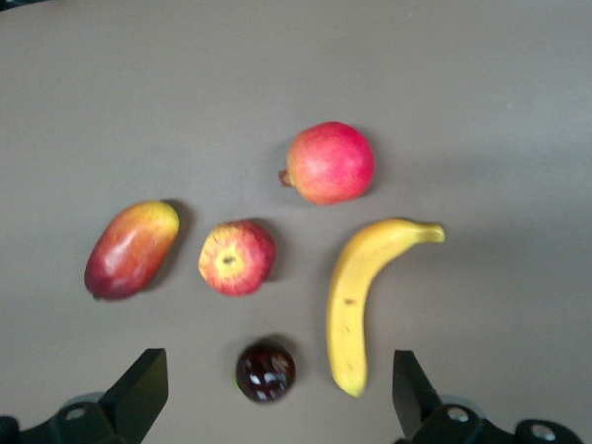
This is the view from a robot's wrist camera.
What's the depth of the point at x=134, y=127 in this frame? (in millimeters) About 414 mm.
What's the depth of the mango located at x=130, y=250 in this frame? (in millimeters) About 370 mm.
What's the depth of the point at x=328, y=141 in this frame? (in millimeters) About 320 mm.
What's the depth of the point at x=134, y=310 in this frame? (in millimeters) About 435 mm.
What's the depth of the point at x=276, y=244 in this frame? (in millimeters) About 406 mm.
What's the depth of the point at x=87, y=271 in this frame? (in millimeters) About 383 mm.
